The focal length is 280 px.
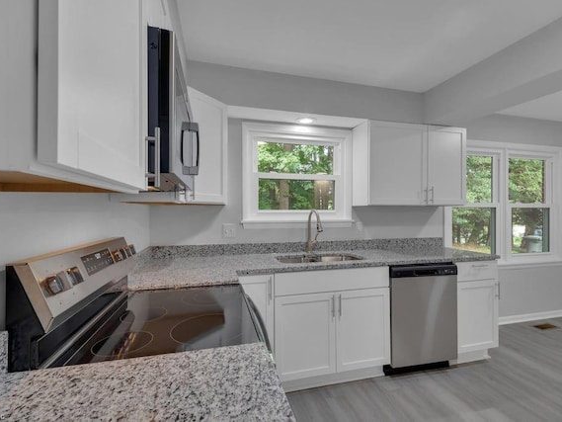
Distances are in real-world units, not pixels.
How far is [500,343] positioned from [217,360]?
10.9ft

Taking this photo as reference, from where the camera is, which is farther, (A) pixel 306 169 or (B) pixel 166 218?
(A) pixel 306 169

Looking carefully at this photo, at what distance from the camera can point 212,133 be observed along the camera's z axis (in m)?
2.09

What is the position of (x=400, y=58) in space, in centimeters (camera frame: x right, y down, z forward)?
(94, -120, 222)

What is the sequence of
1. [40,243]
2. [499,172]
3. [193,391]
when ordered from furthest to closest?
[499,172] > [40,243] > [193,391]

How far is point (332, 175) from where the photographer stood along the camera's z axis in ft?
9.49

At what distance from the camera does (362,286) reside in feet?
7.01

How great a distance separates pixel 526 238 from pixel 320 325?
327cm

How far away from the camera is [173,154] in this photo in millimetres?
870

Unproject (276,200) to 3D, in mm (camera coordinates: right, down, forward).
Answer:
(-45, -106, 2769)

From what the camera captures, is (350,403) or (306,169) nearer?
(350,403)

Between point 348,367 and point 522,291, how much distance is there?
2786 millimetres

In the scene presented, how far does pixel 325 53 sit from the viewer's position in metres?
2.16

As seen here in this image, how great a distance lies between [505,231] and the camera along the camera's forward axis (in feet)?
11.1

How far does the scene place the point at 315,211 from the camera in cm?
264

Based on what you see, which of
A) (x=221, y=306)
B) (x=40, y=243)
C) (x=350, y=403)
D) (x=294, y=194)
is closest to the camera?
(x=40, y=243)

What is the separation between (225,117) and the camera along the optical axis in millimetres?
2179

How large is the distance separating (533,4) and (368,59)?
985 millimetres

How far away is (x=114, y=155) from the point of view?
0.57 m

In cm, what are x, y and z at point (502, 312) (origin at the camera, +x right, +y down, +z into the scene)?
(262, 120, 331)

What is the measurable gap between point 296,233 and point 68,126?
2372mm

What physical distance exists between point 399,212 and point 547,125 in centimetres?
247

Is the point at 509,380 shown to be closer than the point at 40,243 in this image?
No
